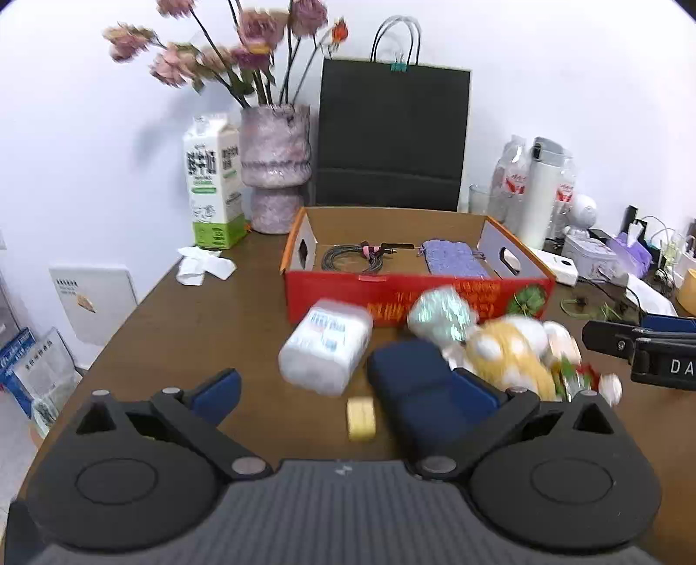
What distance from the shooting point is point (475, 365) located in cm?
26.8

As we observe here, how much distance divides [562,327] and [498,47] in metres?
0.548

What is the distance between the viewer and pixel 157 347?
0.318m

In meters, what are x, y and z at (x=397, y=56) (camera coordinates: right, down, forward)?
(0.098, -0.451, 0.498)

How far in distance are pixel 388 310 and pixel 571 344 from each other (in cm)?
21.3

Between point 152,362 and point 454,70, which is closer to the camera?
point 152,362

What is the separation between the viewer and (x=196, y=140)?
1.421ft

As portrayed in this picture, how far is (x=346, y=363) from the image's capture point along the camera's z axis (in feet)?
0.879

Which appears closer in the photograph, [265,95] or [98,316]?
[265,95]

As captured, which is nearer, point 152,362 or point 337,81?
point 152,362

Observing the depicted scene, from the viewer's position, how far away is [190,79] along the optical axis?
382 mm

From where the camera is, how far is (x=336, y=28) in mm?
324

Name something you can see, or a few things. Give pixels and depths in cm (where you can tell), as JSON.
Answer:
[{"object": "coiled cable", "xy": [352, 260]}, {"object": "dark blue case", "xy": [417, 383], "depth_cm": 26.0}, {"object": "tabletop", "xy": [182, 343], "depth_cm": 32.9}, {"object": "red cardboard box", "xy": [417, 299]}, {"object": "purple pouch", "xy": [452, 263], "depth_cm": 49.2}, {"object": "small yellow block", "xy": [360, 418], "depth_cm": 24.6}]

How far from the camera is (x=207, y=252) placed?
46.6 cm

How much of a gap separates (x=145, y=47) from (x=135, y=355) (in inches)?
19.36

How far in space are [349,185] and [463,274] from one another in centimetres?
24.1

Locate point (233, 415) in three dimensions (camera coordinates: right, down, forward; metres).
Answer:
(-0.097, 0.106, 0.254)

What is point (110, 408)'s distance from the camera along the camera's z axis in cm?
7.0
